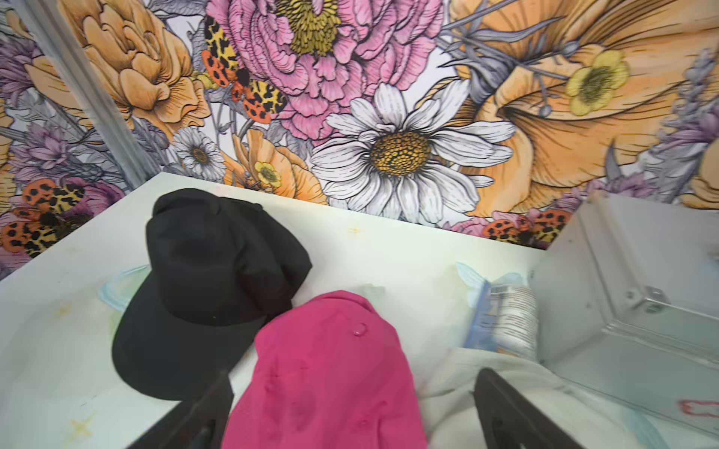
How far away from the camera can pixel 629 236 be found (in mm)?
250

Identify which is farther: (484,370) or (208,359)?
(208,359)

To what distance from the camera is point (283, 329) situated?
28.6 cm

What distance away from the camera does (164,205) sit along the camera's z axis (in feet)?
1.015

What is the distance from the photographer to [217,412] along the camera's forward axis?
0.083 m

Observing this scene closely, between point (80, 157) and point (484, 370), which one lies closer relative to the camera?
point (484, 370)

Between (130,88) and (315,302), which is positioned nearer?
(315,302)

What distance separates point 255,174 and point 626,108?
0.606m

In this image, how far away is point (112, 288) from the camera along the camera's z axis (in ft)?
1.300

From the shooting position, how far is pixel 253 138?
0.490 m

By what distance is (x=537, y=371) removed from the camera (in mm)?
253

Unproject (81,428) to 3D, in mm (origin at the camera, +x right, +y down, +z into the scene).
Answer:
(-301, 200, 277)

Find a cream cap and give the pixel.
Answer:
[551, 404]

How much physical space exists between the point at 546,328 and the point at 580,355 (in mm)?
57

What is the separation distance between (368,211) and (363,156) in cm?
11.7

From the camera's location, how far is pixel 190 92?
0.458 meters

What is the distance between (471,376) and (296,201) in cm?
42.3

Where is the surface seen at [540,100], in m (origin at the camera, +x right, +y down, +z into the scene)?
(0.251, -0.167, 0.336)
